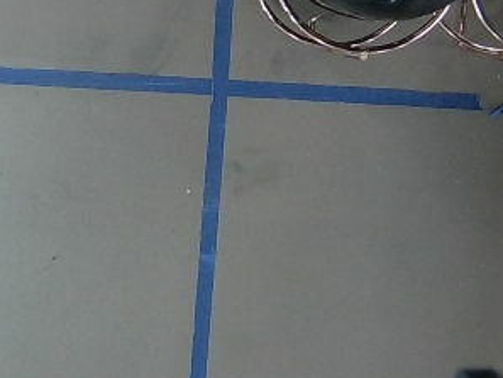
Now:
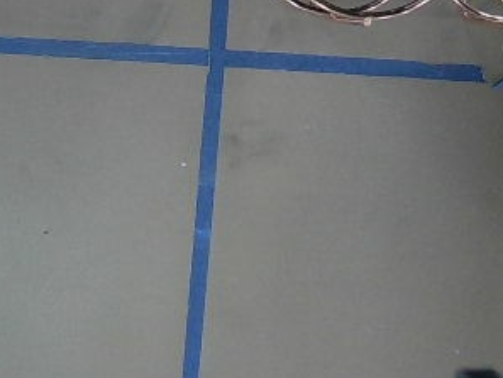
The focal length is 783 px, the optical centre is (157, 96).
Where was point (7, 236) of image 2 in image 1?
[17, 262]
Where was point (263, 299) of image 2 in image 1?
[267, 322]
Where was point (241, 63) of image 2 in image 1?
[243, 92]
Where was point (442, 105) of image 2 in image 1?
[440, 133]
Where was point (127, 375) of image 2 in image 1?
out of view
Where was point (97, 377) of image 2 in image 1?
out of view
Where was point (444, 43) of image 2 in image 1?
[441, 72]
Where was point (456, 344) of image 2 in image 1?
[457, 367]
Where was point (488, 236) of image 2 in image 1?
[487, 260]
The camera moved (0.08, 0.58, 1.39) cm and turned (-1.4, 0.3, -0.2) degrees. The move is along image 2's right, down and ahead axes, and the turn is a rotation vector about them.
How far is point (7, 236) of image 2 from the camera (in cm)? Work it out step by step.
Same point in image 1: (17, 262)
Lens distortion: small
Corrected for the turn = (17, 262) rotated by (1.4, -0.3, 0.2) degrees = (13, 242)
Shift in x = 13 - 7 = 6 px, too small to triangulate
Depth by eye ≈ 46.5 cm
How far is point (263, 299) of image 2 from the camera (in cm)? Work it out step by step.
Same point in image 1: (267, 322)
Lens distortion: small
Corrected for the turn = (267, 322) rotated by (1.4, -0.3, 0.2) degrees = (261, 302)
Shift in y = 302 - 299 = 3 px, too small to triangulate
Depth by eye ≈ 47.0 cm
